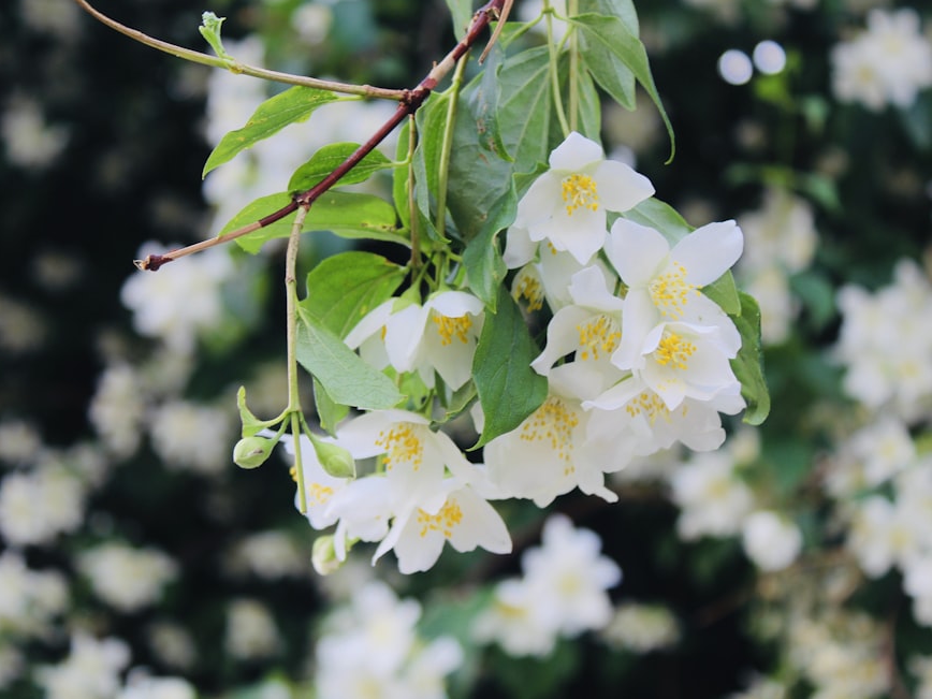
Input: What's the camera depth reading for the small green leaflet near <320, 218>?
Output: 0.441 meters, roughly.
Input: Find the depth of the white petal near <636, 251>.
Output: The camera is 0.412 meters from the white petal near <636, 251>.
Input: Looking at this photo, what's the depth of the green stem near <292, 349>?
Output: Its depth is about 0.387 meters.
Input: Tell me how far into the scene the point at <459, 213> sits, measured from the camera.
Output: Close to 0.425 meters.
Input: What's the distance to the point at <658, 367> from the camera position?
Output: Roughly 0.407 meters.
